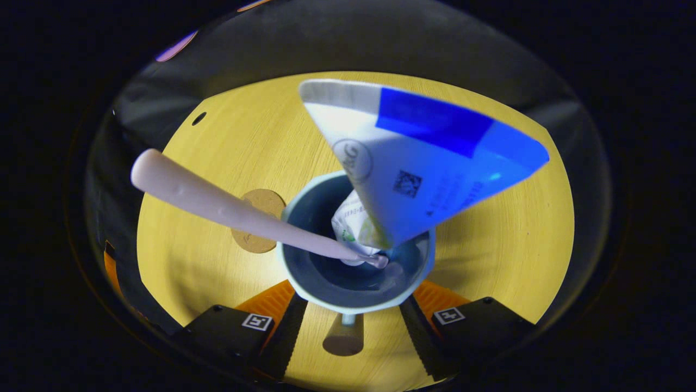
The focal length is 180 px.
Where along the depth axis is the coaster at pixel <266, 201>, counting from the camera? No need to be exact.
Roughly 18 cm from the viewpoint.

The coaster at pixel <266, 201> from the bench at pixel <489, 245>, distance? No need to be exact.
About 26 cm apart.

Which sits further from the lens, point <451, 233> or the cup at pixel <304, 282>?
Farther: point <451, 233>

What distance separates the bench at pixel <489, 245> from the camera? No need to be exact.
Roughly 14 cm.

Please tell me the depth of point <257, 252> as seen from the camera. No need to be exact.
It's roughly 16 cm from the lens.

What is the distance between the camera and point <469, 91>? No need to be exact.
I'd say 22 cm.

